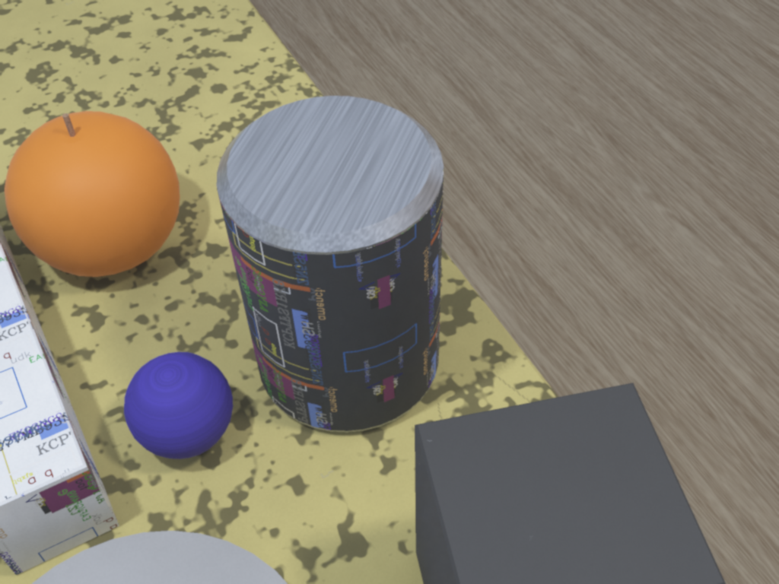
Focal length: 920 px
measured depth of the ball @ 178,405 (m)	0.327
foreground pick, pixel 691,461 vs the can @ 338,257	can @ 338,257
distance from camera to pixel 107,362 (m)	0.385
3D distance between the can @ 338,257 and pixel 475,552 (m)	0.096
